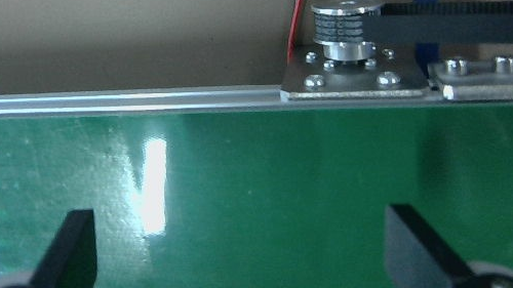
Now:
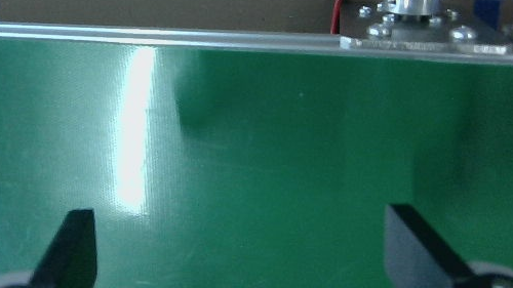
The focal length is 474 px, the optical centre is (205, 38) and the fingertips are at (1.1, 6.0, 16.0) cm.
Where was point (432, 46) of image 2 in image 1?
[360, 94]
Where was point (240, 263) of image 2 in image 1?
out of view
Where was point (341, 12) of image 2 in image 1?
[292, 58]
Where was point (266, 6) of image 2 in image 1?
[226, 55]
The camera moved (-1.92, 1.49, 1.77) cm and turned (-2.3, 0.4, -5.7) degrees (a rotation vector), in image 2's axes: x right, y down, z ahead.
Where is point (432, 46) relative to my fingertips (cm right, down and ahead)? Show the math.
In image 1: (360, 94)
Lens distortion: small
With the camera's turn undone = (360, 94) rotated by (2.3, -0.4, 5.7) degrees = (350, 90)
Disparity in x = 350 - 432 = -82 px
Pixels from centre = 350 - 205 = 145 px
Depth = (focal length * move right - pixels from centre * move ahead) / disparity = (474 * (-1.92) - 145 * 1.77) / (-82) = (-910.08 - 256.65) / (-82) = -1166.73 / (-82) = 14.2 cm
Right of the camera = (x - centre x) * depth / focal length = (432 - 205) * 14.2 / 474 = 6.8 cm
Down from the camera = (y - centre y) * depth / focal length = (46 - 38) * 14.2 / 474 = 0.2 cm
Offset = (right, down, depth) - fingertips = (6.8, 0.2, 14.2) - (1.1, 6.0, 16.0) = (5.7, -5.8, -1.8) cm
Between the fingers? no
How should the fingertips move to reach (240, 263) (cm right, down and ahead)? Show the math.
In image 1: out of view, so can't triangulate
Estimated depth: about 17.3 cm
Right of the camera = (x - centre x) * depth / focal length = (240 - 205) * 17.3 / 474 = 1.3 cm
Down from the camera = (y - centre y) * depth / focal length = (263 - 38) * 17.3 / 474 = 8.2 cm
Offset = (right, down, depth) - fingertips = (1.3, 8.2, 17.3) - (1.1, 6.0, 16.0) = (0.2, 2.2, 1.3) cm
Between the fingers? no
